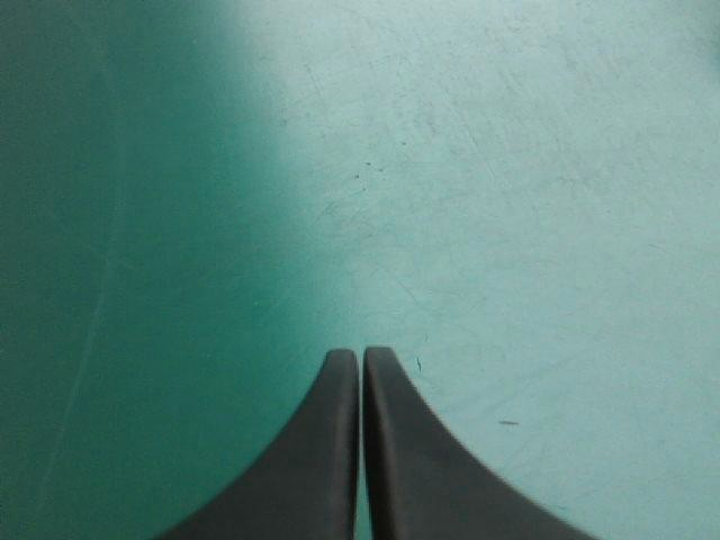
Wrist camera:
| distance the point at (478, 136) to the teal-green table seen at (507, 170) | 1.4 inches |
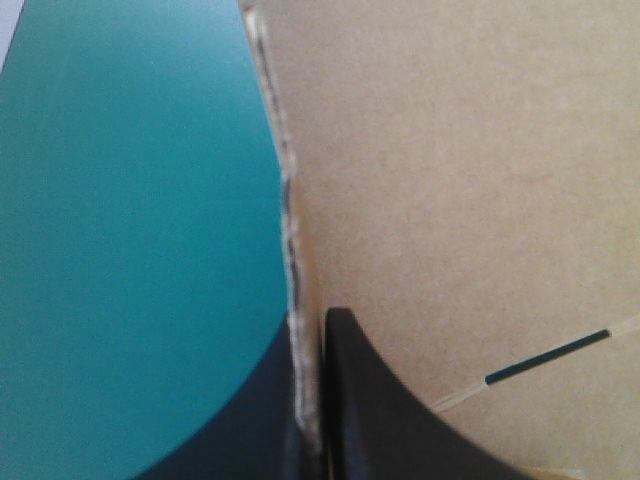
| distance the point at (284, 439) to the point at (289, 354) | 1.0 inches |
